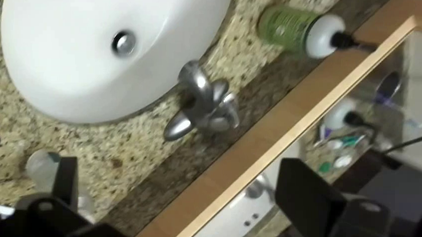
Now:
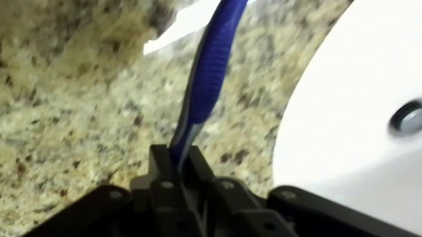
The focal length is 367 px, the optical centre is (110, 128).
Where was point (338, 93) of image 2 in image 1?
[25, 36]
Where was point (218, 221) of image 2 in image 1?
on the gripper
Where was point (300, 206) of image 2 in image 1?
on the gripper
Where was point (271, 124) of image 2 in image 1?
out of view
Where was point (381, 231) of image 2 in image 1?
on the gripper
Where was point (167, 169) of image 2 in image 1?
on the gripper
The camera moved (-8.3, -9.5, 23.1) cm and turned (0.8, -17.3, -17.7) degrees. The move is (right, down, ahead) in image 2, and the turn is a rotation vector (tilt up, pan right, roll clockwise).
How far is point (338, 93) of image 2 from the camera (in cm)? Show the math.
Match in image 1: (25, 36)
Lens distortion: small
Without the rotation = (25, 36) rotated by (-0.8, 17.3, 17.7) degrees = (166, 38)
Disparity in x = 166 − 338 = -172 px
Pixels from centre = 166 − 110 = 56 px
Depth = (focal length × move right − pixels from centre × move ahead) ÷ disparity = (367 × (-8.3) − 56 × 23.1) ÷ (-172) = (-3046.1 − 1293.6) ÷ (-172) = -4339.7 ÷ (-172) = 25.2 cm
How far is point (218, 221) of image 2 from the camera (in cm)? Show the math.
Match in image 1: it moves with the camera, so can't triangulate
Depth by eye ≈ 12.3 cm
